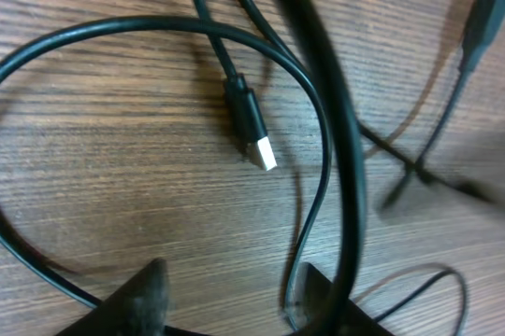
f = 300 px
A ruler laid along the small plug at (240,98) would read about 4 centimeters.
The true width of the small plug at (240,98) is 1 centimeter.
